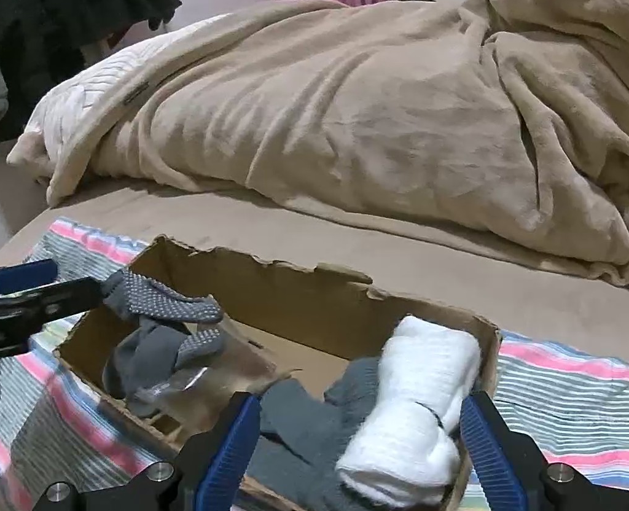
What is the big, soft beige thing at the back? A heaped blanket
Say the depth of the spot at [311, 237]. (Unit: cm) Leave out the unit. 41.4
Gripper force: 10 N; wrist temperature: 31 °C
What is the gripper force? 10 N
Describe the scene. An open cardboard box holding grey and white fabric items sits on a striped cloth. Behind it, a beige blanket is heaped on a beige surface. Black and blue gripper parts reach in from the left and bottom.
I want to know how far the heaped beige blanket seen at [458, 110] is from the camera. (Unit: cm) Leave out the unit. 33.0
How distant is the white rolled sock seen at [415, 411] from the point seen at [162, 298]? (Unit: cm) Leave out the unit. 16.0
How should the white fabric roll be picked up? Grip it gently around the middle so it stays rolled, then lift it straight up.
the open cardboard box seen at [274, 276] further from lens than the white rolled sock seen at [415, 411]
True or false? True
